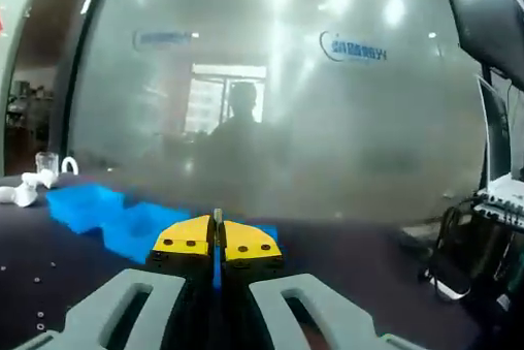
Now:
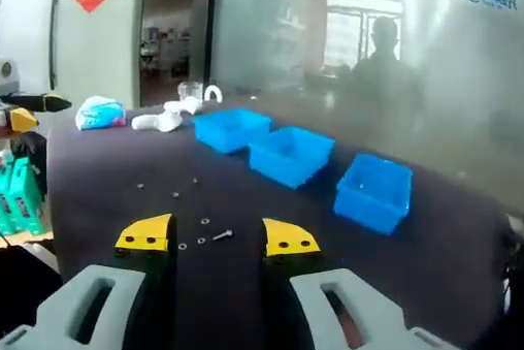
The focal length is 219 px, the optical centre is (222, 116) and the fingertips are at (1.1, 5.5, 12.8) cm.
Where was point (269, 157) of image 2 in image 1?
[123, 236]
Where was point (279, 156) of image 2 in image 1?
[131, 234]
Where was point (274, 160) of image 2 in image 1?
[128, 238]
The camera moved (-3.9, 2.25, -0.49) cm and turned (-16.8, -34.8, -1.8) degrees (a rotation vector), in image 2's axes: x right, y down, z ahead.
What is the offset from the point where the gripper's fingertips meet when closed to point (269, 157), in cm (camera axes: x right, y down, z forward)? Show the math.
Same point in image 1: (123, 236)
Lens distortion: too large to triangulate
Estimated depth ≈ 37.4 cm
Right of the camera ≈ 8.2 cm
Down from the camera ≈ 7.2 cm
Offset = (right, down, depth) − fingertips = (8.2, 7.2, 37.4) − (1.1, 5.5, 12.8) = (7.1, 1.7, 24.6) cm
Would the fingertips close on that exact spot? no
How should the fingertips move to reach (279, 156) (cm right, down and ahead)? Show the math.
Same point in image 1: (131, 234)
Lens distortion: too large to triangulate
Estimated depth ≈ 35.7 cm
Right of the camera ≈ 9.5 cm
Down from the camera ≈ 6.7 cm
Offset = (right, down, depth) − fingertips = (9.5, 6.7, 35.7) − (1.1, 5.5, 12.8) = (8.4, 1.2, 22.9) cm
Would the fingertips close on that exact spot? no
